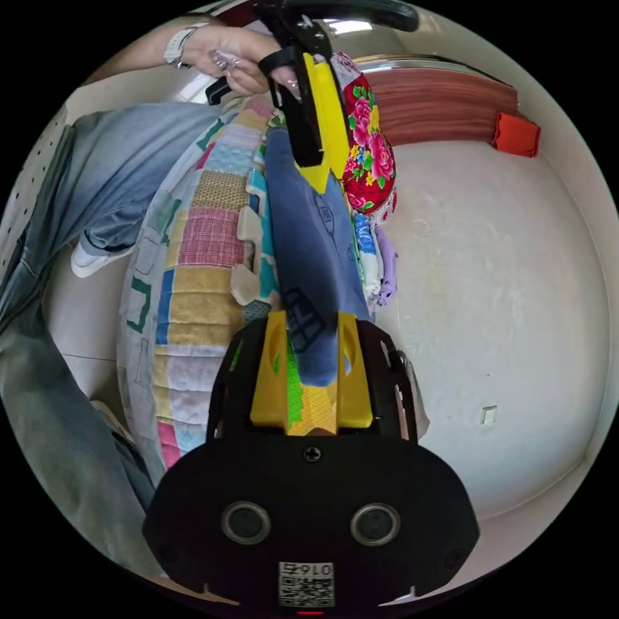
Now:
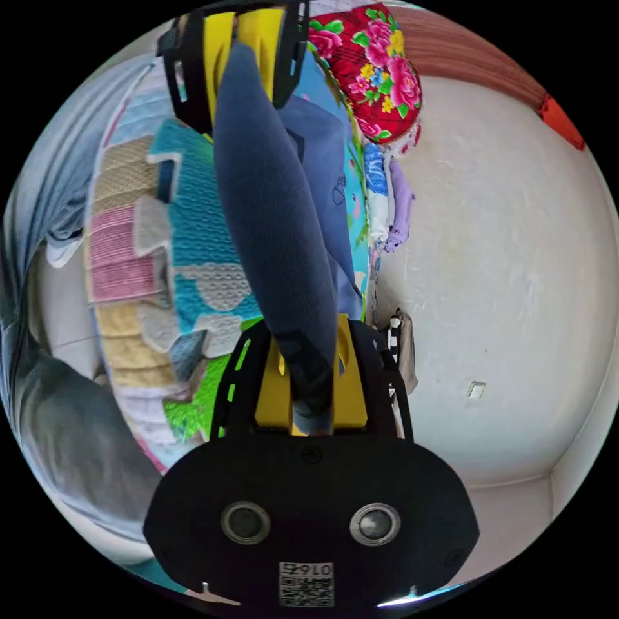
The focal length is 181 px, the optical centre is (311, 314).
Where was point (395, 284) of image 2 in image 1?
[391, 333]
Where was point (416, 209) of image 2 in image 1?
[400, 266]
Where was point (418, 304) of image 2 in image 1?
[416, 347]
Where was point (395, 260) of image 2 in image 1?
[388, 313]
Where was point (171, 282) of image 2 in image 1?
[260, 262]
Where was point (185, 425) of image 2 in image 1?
hidden
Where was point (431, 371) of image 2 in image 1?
[440, 410]
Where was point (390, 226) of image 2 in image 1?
[381, 279]
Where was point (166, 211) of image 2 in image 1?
[260, 221]
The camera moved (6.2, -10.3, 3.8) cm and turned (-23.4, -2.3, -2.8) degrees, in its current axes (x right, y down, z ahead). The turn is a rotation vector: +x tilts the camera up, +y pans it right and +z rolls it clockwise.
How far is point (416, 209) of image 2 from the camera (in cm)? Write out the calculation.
Match in image 1: (400, 266)
Lens distortion: too large to triangulate
Depth ≈ 77.4 cm
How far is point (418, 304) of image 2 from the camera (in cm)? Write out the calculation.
Match in image 1: (416, 347)
Lens distortion: too large to triangulate
Depth ≈ 88.6 cm
